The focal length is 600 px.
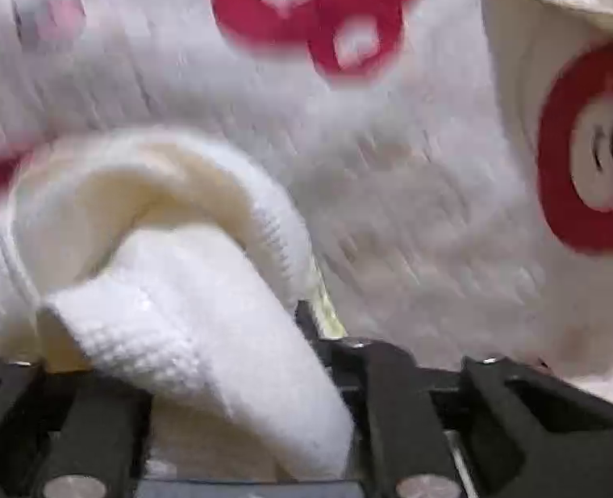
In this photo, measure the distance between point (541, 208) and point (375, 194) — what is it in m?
0.180

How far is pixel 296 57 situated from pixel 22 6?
296mm

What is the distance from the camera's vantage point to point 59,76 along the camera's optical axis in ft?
1.867

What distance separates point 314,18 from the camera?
0.558m

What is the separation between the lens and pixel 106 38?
556 millimetres

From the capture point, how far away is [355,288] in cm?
64.0

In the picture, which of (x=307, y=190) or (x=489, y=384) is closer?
(x=489, y=384)

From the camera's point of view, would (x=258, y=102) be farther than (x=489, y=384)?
Yes

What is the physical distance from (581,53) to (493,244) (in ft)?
0.728

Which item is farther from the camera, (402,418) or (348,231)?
(348,231)

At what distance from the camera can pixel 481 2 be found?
0.552 meters

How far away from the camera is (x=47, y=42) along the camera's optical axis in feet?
1.828

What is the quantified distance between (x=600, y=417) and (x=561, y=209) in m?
0.576

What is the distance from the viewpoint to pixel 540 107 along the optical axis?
1.884 feet

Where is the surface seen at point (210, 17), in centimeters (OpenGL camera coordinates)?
(-9.2, 22.7, -55.7)

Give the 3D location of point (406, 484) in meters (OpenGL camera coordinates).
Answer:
(0.012, -0.028, -0.066)

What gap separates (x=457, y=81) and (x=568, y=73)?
123 millimetres

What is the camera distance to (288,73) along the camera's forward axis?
567mm

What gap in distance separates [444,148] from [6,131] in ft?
1.532

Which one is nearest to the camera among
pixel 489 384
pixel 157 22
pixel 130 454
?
pixel 130 454

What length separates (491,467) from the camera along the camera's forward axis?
0.078 meters

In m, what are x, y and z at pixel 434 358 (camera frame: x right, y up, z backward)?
(0.146, -0.126, -0.669)

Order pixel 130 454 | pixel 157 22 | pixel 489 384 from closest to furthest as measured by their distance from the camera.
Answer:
pixel 130 454 < pixel 489 384 < pixel 157 22
